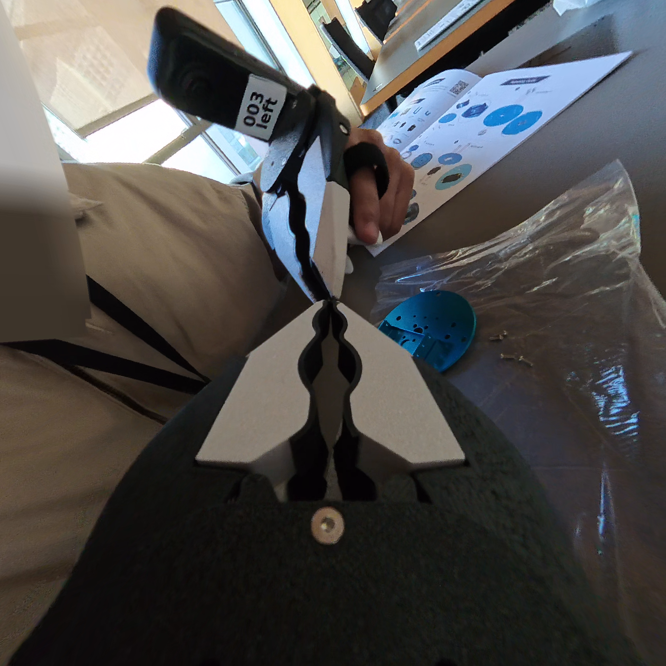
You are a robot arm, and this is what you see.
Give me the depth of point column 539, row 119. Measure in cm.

27.9 centimeters

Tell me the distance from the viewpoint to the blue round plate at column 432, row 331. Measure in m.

0.200 meters

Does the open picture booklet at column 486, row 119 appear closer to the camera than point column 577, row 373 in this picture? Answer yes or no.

no

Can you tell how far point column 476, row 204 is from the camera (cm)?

26.2 centimeters

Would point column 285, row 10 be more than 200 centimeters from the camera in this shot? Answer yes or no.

yes

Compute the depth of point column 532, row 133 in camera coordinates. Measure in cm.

27.4 centimeters

